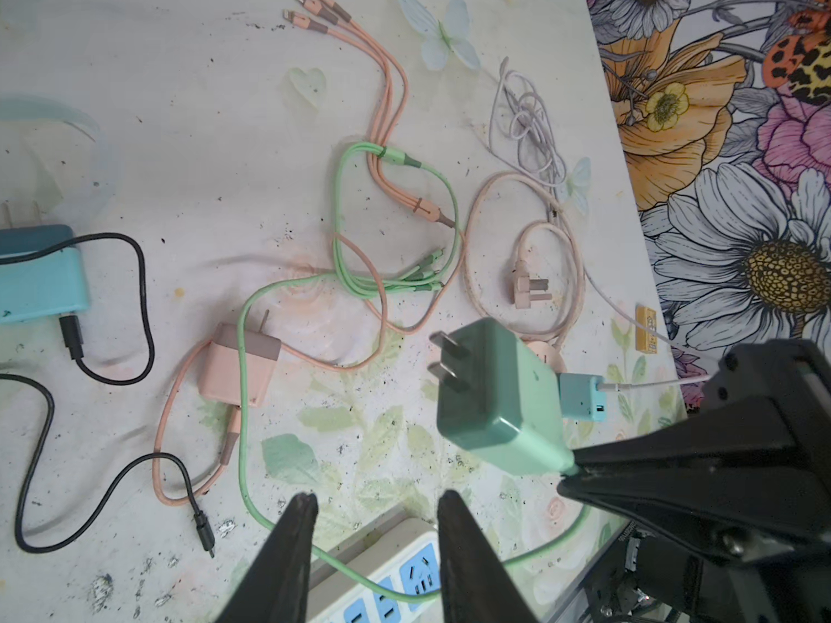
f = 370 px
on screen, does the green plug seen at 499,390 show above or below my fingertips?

Above

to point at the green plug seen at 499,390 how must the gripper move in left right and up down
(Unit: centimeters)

Right: 4.0 cm / up: 1.1 cm

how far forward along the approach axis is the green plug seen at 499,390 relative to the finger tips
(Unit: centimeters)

3.4 cm

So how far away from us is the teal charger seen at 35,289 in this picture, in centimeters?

19.6 cm

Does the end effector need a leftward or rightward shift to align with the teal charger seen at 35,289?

Left

